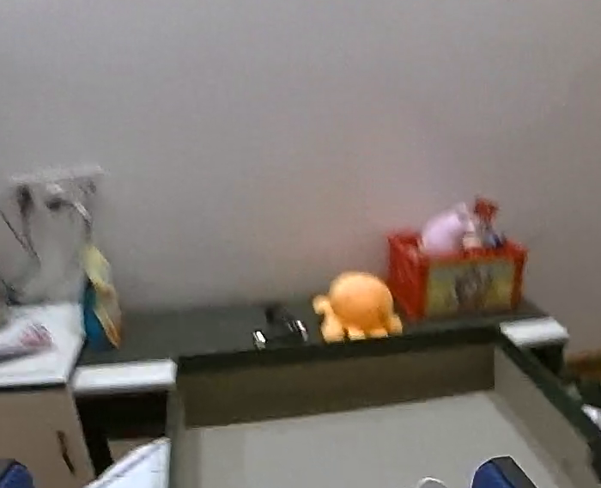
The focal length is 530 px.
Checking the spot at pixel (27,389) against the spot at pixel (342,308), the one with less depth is the spot at pixel (27,389).
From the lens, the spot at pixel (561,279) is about 159 cm away.
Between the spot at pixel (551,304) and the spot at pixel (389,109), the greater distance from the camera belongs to the spot at pixel (551,304).
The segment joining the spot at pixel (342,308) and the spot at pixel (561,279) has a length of 88 cm.
